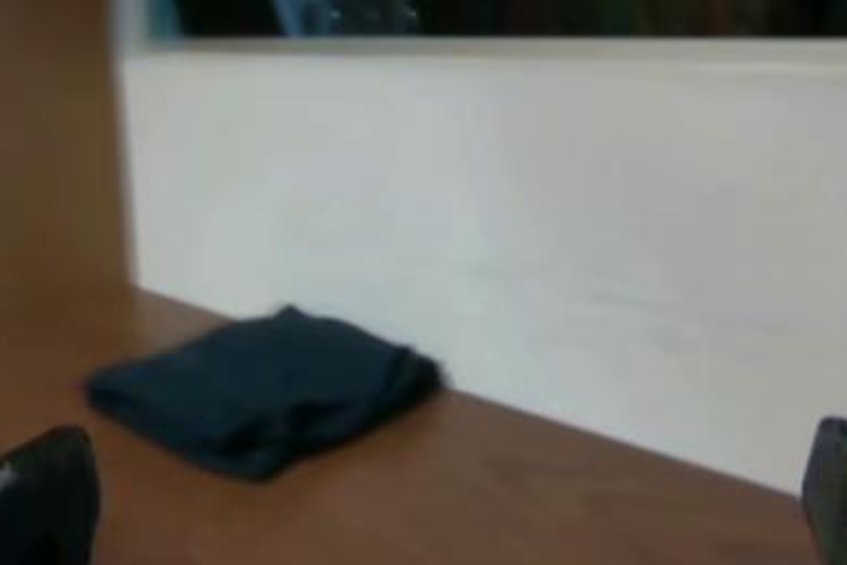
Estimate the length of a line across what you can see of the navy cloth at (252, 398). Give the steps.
Real span ≈ 25.3 cm
Edges: (145, 437), (398, 346)
Apparent span = √((398 - 145)² + (437 - 346)²) = 269 px
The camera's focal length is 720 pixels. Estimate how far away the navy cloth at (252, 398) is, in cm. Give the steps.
Distance from the camera = focal length × real span / apparent span = 720 × 25.3 / 269 = 67.7 cm
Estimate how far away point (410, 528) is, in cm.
55.3
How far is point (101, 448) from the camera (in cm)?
66.0
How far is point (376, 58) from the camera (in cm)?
77.9
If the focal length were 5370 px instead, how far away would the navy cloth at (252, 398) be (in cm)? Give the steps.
Distance from the camera = focal length × real span / apparent span = 5370 × 25.3 / 269 = 505.1 cm
